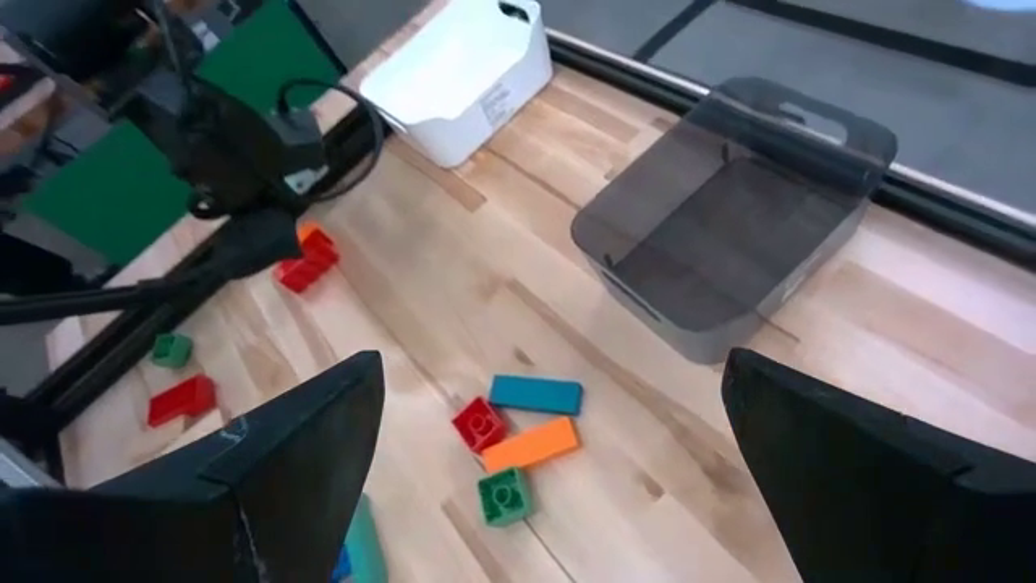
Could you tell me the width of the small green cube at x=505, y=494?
3.5 cm

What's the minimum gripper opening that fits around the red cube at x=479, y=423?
3.3 cm

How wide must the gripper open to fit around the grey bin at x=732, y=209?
20.3 cm

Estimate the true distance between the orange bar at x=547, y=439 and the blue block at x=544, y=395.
3.4 cm

